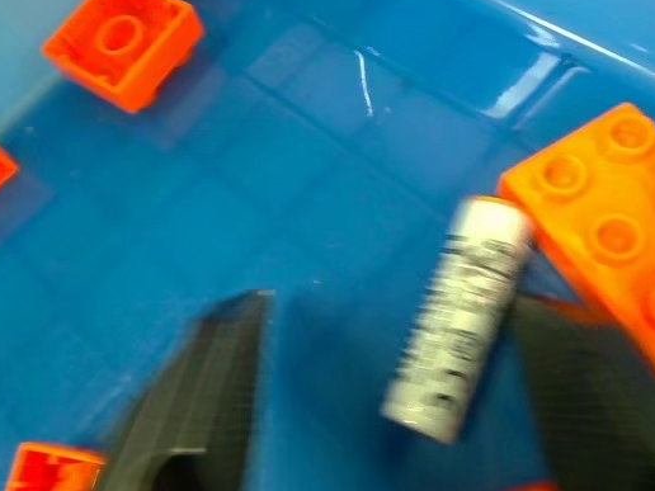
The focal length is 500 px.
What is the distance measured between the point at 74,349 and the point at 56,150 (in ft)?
0.209

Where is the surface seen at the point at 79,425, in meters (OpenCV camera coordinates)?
(-0.062, 0.045, 0.120)

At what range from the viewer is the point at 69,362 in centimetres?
12.6

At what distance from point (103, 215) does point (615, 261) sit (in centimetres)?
12.7

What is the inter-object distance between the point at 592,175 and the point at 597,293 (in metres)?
0.025

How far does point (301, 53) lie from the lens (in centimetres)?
14.9

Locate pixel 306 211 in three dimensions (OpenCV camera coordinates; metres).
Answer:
(-0.005, -0.009, 0.130)

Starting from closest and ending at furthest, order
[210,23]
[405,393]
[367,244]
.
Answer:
1. [405,393]
2. [367,244]
3. [210,23]

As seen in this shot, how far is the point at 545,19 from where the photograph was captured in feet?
0.450

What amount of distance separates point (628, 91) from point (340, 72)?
0.073 metres

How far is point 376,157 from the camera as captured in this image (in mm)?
132

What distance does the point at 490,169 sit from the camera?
0.409ft

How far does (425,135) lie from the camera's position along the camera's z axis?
132 millimetres

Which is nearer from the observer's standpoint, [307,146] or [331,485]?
[331,485]

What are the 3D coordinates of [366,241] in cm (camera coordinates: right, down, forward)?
(0.9, -0.1, 12.4)

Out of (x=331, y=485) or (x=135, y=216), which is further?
(x=135, y=216)

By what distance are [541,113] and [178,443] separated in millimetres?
114

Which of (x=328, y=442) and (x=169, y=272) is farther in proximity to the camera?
(x=169, y=272)

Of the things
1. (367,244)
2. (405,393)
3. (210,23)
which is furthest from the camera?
(210,23)

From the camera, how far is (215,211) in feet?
0.443

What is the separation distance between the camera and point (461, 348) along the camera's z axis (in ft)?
0.326

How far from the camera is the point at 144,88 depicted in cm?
14.6

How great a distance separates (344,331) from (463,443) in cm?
3.4
